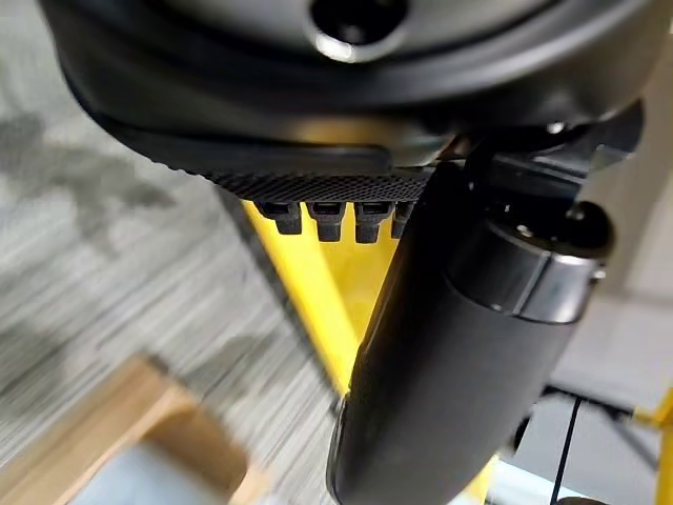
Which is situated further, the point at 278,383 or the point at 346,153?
the point at 278,383

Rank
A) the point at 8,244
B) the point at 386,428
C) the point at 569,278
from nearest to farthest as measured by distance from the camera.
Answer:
the point at 569,278, the point at 386,428, the point at 8,244

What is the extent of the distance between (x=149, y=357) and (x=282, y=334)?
43.0 cm

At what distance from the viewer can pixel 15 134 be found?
482 mm

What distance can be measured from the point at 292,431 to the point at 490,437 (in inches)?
47.36

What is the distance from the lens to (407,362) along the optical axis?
7.4cm

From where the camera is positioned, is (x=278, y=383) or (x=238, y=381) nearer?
(x=238, y=381)

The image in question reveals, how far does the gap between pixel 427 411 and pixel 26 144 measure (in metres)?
0.720

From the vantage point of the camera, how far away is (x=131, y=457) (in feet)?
1.517

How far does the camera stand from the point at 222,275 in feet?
2.761

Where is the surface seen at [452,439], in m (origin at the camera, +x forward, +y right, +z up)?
(0.079, 0.025, -0.042)

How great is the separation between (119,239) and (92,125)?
0.682 feet

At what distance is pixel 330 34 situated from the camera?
0.042 metres

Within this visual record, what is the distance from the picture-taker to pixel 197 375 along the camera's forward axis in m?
0.825

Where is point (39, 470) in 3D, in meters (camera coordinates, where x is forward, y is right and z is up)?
(0.474, -0.478, -0.308)

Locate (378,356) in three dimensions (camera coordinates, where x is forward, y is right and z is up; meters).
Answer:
(0.082, 0.006, -0.023)

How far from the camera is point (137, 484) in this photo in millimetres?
430

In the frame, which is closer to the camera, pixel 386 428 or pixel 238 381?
pixel 386 428

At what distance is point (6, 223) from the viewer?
0.492 m

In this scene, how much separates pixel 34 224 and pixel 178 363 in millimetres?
409

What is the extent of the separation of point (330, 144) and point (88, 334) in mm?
757

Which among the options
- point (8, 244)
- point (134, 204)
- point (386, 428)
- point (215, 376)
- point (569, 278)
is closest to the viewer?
point (569, 278)

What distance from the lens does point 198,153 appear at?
2.53 inches
